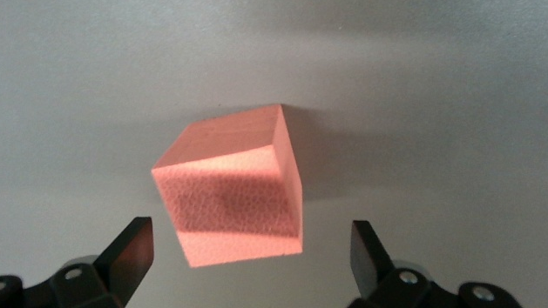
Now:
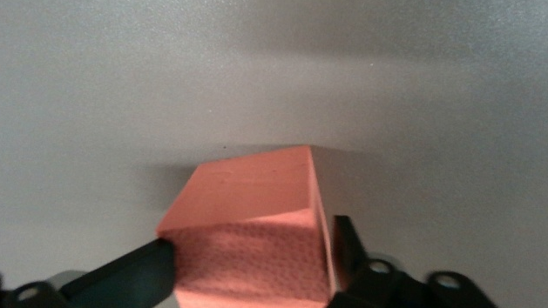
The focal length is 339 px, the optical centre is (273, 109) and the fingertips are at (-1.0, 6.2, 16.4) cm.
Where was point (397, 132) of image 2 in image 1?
[362, 94]
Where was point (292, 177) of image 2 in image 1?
[262, 127]
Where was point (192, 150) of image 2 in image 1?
[186, 113]
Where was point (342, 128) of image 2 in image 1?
[314, 91]
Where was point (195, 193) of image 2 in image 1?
[184, 143]
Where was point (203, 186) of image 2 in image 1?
[191, 138]
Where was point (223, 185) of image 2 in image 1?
[207, 136]
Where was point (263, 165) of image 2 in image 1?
[241, 120]
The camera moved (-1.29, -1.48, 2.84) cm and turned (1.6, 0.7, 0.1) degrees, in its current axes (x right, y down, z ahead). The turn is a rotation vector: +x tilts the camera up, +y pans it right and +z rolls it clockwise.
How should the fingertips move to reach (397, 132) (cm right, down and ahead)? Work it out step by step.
In image 1: (362, 94)
Lens distortion: small
With the camera's turn undone = (362, 94) rotated by (-1.6, -0.7, -0.1) degrees = (357, 103)
Shift in x = 357 - 397 = -40 px
Pixels from centre = 357 - 273 = 84 px
Depth = (focal length * move right - pixels from centre * move ahead) / shift = (339 * (-1.29) - 84 * 2.84) / (-40) = (-437.31 - 238.56) / (-40) = -675.87 / (-40) = 16.9 cm
Right of the camera = (x - centre x) * depth / focal length = (397 - 273) * 16.9 / 339 = 6.2 cm
Down from the camera = (y - centre y) * depth / focal length = (132 - 109) * 16.9 / 339 = 1.1 cm
From the fingertips = (right, down, depth) - fingertips = (6.2, 1.1, 16.9) - (-1.0, 6.2, 16.4) = (7.2, -5.1, 0.5) cm
If I closed now, would that point be between the fingertips? no
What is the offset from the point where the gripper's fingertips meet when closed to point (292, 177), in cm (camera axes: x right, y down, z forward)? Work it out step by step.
In image 1: (262, 127)
Lens distortion: small
With the camera's turn undone = (262, 127) rotated by (-1.6, -0.7, -0.1) degrees = (258, 137)
Shift in y = 137 - 177 = -40 px
Pixels from centre = 137 - 109 = 28 px
Depth = (focal length * move down - pixels from centre * move ahead) / shift = (339 * (-1.48) - 28 * 2.84) / (-40) = (-501.72 - 79.52) / (-40) = -581.24 / (-40) = 14.5 cm
Right of the camera = (x - centre x) * depth / focal length = (292 - 273) * 14.5 / 339 = 0.8 cm
Down from the camera = (y - centre y) * depth / focal length = (177 - 109) * 14.5 / 339 = 2.9 cm
From the fingertips = (right, down, depth) - fingertips = (0.8, 2.9, 14.5) - (-1.0, 6.2, 16.4) = (1.8, -3.3, -1.9) cm
If I closed now, would that point be between the fingertips? no
